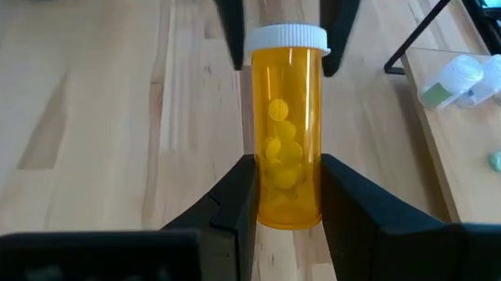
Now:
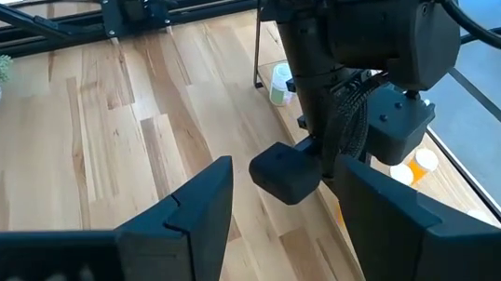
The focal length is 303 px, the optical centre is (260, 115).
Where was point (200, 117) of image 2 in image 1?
hidden
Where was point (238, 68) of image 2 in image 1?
[367, 39]
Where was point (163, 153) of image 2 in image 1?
hidden
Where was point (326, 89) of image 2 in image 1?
moved
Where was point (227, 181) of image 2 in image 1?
on the gripper
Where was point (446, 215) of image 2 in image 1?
on the gripper
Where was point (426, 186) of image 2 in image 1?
out of view
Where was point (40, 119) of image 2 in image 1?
[122, 22]
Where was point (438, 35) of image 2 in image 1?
moved
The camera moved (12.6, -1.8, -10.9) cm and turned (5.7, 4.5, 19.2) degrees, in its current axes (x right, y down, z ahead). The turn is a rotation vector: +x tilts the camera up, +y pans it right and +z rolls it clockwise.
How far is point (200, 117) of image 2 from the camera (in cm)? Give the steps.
In image 1: hidden, so can't triangulate
Depth ≈ 50.0 cm
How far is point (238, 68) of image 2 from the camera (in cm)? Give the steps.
In image 1: (367, 39)
Lens distortion: small
With the camera's turn undone = (367, 39) rotated by (-5.7, -4.5, -19.2) degrees = (315, 46)
Disparity in x = 315 - 238 = 77 px
Pixels from centre = 315 - 260 = 55 px
Depth = (focal length * move right - pixels from centre * move ahead) / disparity = (303 * 12.6 - 55 * (-10.9)) / 77 = (3817.8 - (-599.5)) / 77 = 4417.3 / 77 = 57.4 cm
